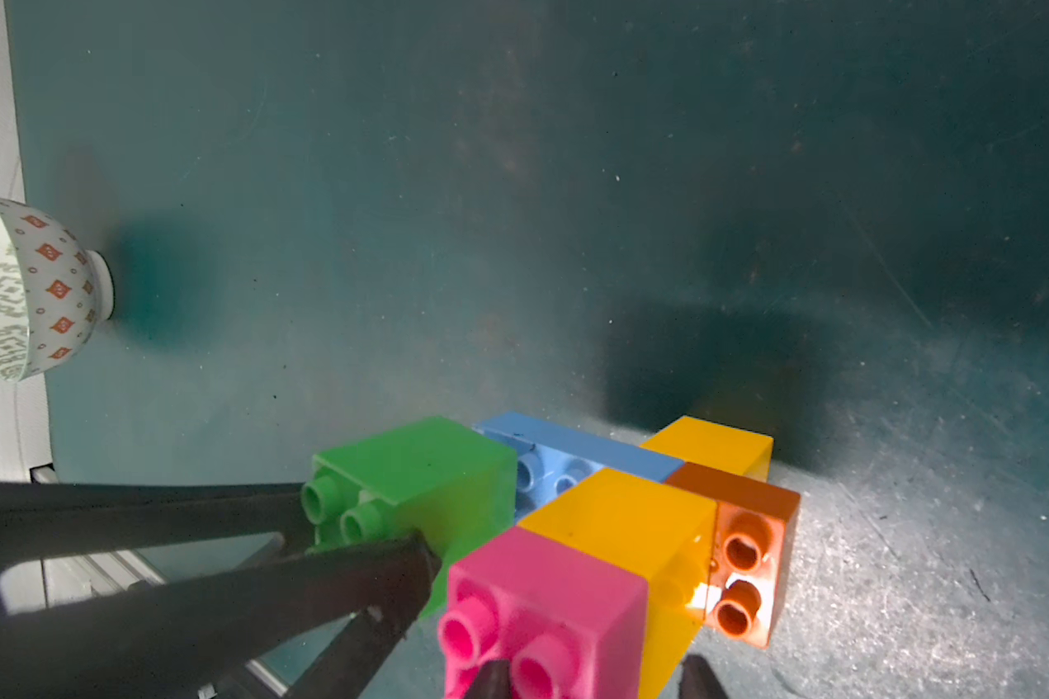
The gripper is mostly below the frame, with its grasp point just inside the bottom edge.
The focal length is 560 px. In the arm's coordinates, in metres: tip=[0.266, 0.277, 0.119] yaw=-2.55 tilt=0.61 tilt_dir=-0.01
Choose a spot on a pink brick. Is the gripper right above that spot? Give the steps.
Pink brick: pixel (545, 575)
Where the gripper would land: (583, 694)
Gap right in the picture ≈ -0.009 m
Gap up in the picture ≈ 0.017 m
Picture right, in the arm's axes = (cos(yaw), sin(yaw)) = (cos(-2.55), sin(-2.55)) = (-0.830, -0.558)
Picture up, in the arm's axes = (-sin(yaw), cos(yaw)) = (0.558, -0.830)
Move = gap right × picture right + gap up × picture up = -0.009 × (-0.830, -0.558) + 0.017 × (0.558, -0.830) = (0.017, -0.009) m
Goal = tip + move = (0.266, 0.277) + (0.017, -0.009) = (0.283, 0.268) m
Distance to move = √(0.017² + (-0.009)²) = 0.019 m
Lined up (within 0.02 m)? 0.019 < 0.02, so yes
